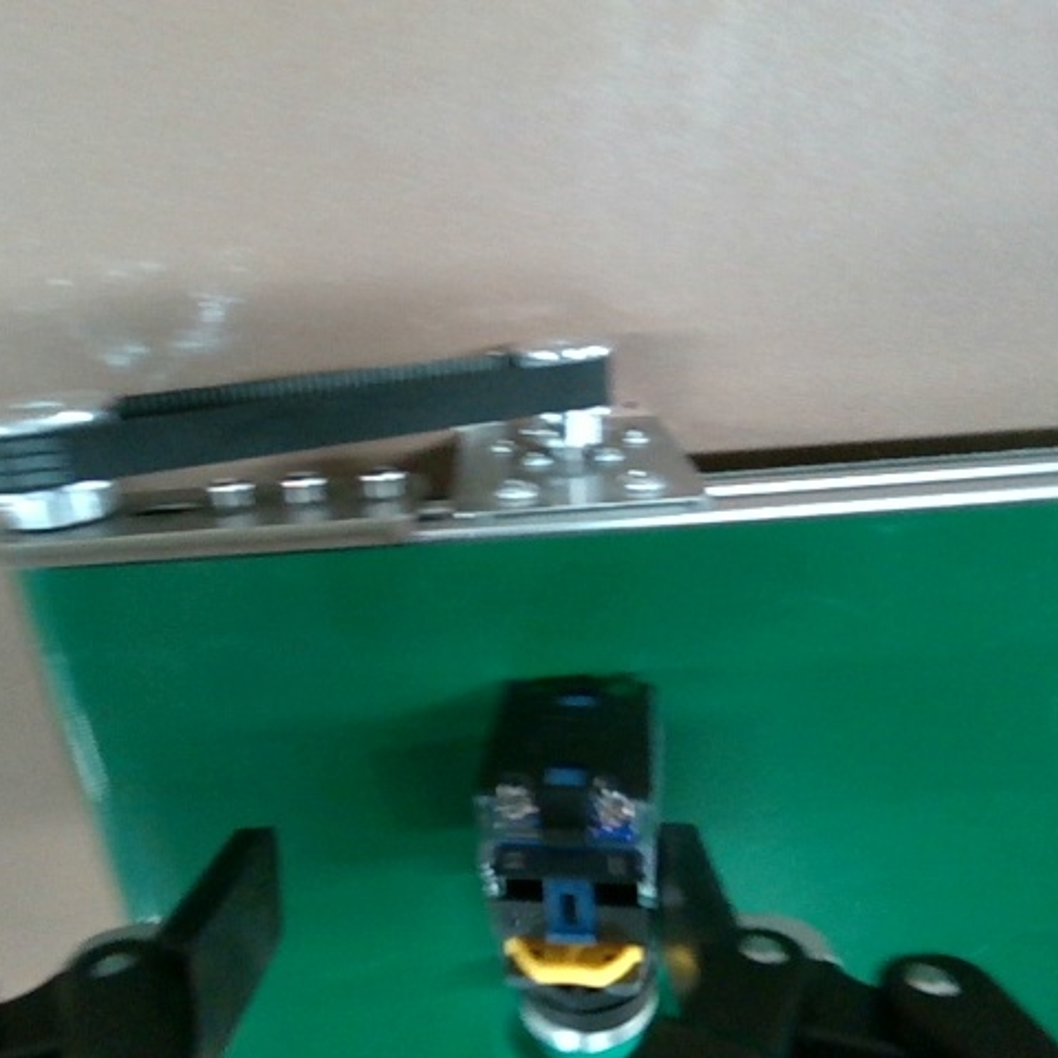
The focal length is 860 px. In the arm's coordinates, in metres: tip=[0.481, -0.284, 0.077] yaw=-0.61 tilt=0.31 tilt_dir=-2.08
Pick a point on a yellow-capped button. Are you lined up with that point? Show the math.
Yellow-capped button: at (567, 821)
Where the gripper would land: (470, 802)
Gap right in the image ≈ 0.019 m
Gap up in the image ≈ 0.015 m, after correcting for the viewing angle (in raw pixels, the point is below the landing spot)
Image right, in the arm's axes = (cos(yaw), sin(yaw)) = (cos(-0.61), sin(-0.61)) = (0.820, -0.573)
Image up, in the arm's axes = (-sin(yaw), cos(yaw)) = (0.573, 0.820)
Move = gap right · image right + gap up · image up = 0.019 · (0.820, -0.573) + 0.015 · (0.573, 0.820) = (0.024, 0.001) m
New position = tip + move = (0.481, -0.284) + (0.024, 0.001) = (0.505, -0.283) m
Length of the move = √(0.024² + 0.001²) = 0.024 m
Lined up (within 0.02 m)? 0.024 ≥ 0.02, so no
